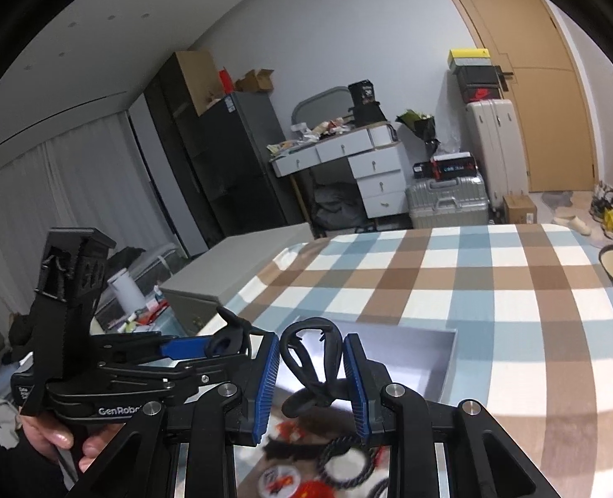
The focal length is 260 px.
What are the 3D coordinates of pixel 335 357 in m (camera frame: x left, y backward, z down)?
(-0.014, -0.118, 0.053)

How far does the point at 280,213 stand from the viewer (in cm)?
213.4

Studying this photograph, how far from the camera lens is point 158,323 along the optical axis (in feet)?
2.710

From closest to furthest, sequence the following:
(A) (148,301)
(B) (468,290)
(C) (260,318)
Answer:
(B) (468,290)
(C) (260,318)
(A) (148,301)

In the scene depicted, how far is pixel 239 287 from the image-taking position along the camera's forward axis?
538 millimetres

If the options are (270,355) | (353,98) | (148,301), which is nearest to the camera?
(270,355)

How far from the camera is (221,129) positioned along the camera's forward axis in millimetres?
1970

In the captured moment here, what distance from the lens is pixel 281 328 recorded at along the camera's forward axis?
399 mm

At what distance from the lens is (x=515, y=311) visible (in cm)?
23.3

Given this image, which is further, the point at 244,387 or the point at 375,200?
the point at 375,200

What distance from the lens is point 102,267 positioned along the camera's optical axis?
0.494 feet

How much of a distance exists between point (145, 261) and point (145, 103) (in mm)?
2113

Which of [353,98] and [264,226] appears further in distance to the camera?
[264,226]

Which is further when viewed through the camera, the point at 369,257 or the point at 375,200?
the point at 375,200

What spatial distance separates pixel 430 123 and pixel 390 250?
149.1 centimetres

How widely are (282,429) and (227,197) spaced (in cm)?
241.8

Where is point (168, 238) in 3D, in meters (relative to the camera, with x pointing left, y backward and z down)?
(1.909, -3.186, -0.183)

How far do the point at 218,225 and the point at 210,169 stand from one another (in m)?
0.636

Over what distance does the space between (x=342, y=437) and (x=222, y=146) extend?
7.583ft

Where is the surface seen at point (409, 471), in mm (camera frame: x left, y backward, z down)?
(-24, -38, 50)

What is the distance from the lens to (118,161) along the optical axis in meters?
2.616

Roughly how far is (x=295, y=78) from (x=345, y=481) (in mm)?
2514

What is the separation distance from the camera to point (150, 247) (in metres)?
3.008
